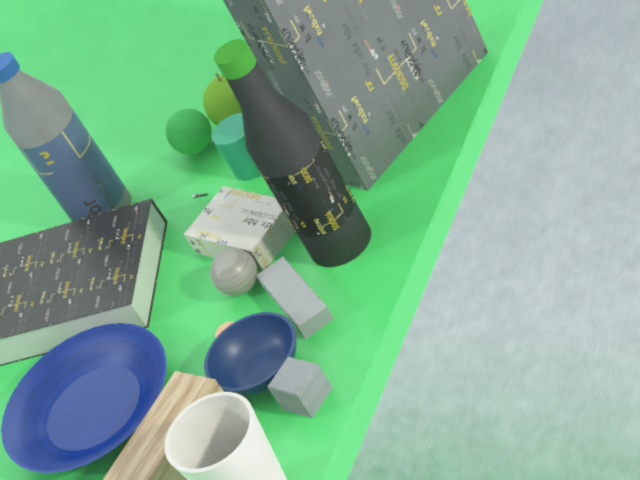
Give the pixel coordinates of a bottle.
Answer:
(294, 163)

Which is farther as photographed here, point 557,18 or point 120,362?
point 557,18

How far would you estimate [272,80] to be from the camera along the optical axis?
4.556 feet

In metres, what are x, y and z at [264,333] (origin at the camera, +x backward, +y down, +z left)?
(-1.335, 0.081, 0.048)

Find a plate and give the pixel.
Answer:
(83,397)

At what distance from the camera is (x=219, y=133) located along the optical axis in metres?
1.504

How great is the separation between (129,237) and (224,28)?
357 mm

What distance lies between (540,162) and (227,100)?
884 millimetres

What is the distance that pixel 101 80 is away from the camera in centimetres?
176.3

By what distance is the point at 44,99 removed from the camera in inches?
57.94

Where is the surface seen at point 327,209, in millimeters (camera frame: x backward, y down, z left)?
(-1334, -26, -6)

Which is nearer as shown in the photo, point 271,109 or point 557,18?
point 271,109

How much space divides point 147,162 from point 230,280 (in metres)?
0.282

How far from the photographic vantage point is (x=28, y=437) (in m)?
1.368

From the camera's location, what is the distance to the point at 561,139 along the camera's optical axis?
7.671 feet

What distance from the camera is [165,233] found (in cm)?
151.3

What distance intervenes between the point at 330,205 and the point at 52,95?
32.1 centimetres

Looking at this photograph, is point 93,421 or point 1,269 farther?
point 1,269

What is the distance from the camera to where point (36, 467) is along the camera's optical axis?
132.2cm
